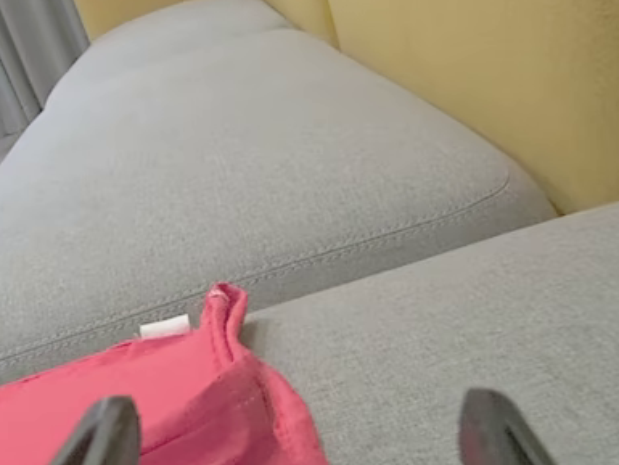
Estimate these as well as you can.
Is the spot at (616, 382) more in the foreground than the spot at (410, 119)?
A) No B) Yes
Answer: B) Yes
Is the spot at (418, 89) more in the foreground than the spot at (520, 158)?
A) Yes B) No
Answer: B) No
Is the spot at (169, 208) more in the foreground than the spot at (98, 325)?
A) Yes B) No
Answer: B) No
Say how far the spot at (169, 208) is from the spot at (520, 158).
A) 50.2cm B) 10.2cm C) 29.5cm D) 17.3cm
Answer: C) 29.5cm
how far apart the spot at (418, 89) and the spot at (486, 364)
A) 107.5cm B) 72.5cm C) 159.5cm
Answer: B) 72.5cm
